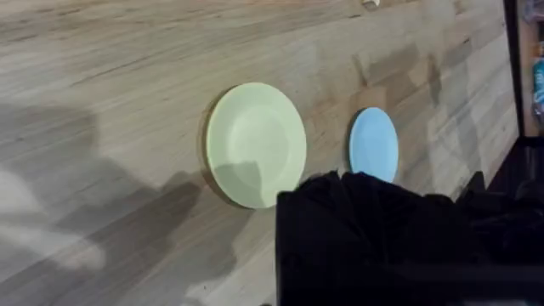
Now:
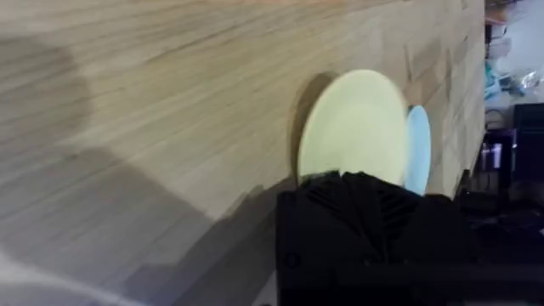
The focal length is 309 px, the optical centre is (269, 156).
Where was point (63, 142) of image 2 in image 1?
[16, 130]
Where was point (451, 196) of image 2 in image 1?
[452, 197]
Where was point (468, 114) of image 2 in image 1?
[480, 115]
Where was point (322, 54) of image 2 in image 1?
[238, 70]
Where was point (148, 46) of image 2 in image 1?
[73, 75]
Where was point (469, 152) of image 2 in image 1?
[486, 154]
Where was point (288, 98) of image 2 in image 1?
[199, 104]
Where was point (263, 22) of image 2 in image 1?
[172, 52]
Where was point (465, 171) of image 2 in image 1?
[477, 172]
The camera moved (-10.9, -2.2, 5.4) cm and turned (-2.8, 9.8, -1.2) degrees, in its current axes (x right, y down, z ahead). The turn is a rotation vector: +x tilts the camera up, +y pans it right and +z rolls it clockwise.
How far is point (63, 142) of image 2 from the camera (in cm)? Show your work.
Match in image 1: (16, 130)
Lens distortion: small
Corrected for the turn = (16, 130) rotated by (2.8, -9.8, 1.2) degrees = (-89, 102)
Disparity in x = -89 - 63 = -152 px
Pixels from centre = -89 - 269 = -358 px
Depth = (focal length · move right - pixels from centre · move ahead) / disparity = (309 · (-10.9) - (-358) · 5.4) / (-152) = (-3368.1 - (-1933.2)) / (-152) = -1434.9 / (-152) = 9.4 cm
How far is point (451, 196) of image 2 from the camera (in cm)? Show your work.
Match in image 1: (452, 197)
Lens distortion: small
Corrected for the turn = (452, 197) rotated by (2.8, -9.8, 1.2) degrees = (385, 182)
Disparity in x = 385 - 451 = -66 px
Pixels from centre = 385 - 269 = 116 px
Depth = (focal length · move right - pixels from centre · move ahead) / disparity = (309 · (-10.9) - 116 · 5.4) / (-66) = (-3368.1 - 626.4) / (-66) = -3994.5 / (-66) = 60.5 cm
